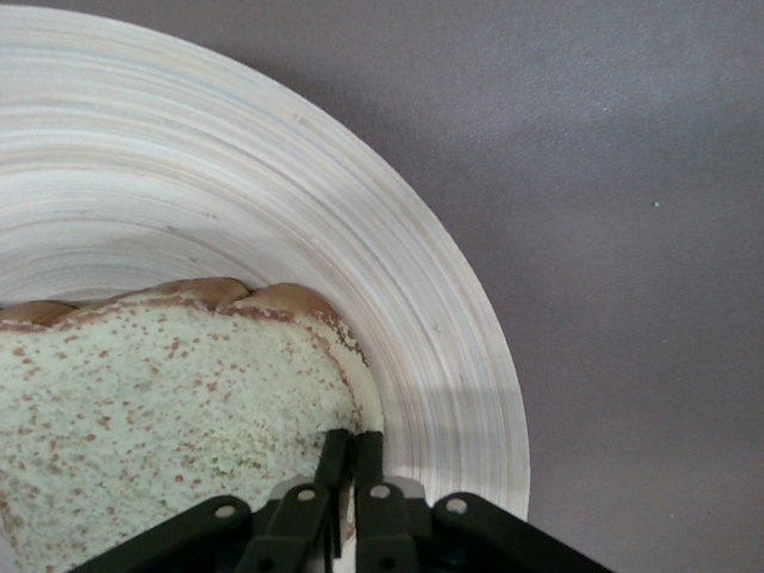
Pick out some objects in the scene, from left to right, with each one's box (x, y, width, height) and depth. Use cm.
- bread slice: [0, 278, 382, 295]; 14.5 cm
- round white wooden plate: [0, 6, 530, 511]; 13.4 cm

